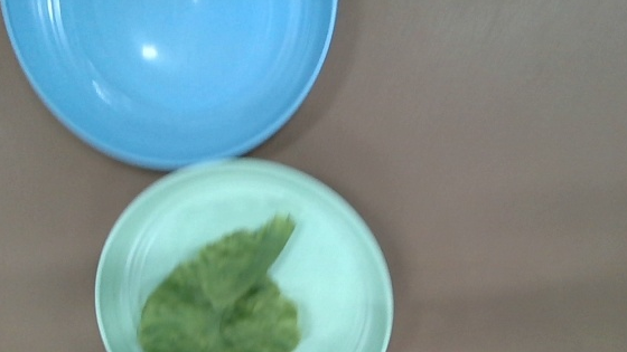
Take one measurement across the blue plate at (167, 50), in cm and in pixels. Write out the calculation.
Real span ≈ 17.6 cm
Opposite edges: (20, 65), (321, 65)
Span in the image = 321 - 20 = 301 px
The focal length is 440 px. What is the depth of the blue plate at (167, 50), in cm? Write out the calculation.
Distance = focal length * real span / span in the image = 440 * 17.6 / 301 = 25.7 cm
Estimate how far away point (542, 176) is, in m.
0.284
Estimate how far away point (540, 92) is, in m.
0.274
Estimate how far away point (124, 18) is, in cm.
27.0
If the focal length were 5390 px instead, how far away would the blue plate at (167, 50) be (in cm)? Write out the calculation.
Distance = focal length * real span / span in the image = 5390 * 17.6 / 301 = 315.2 cm
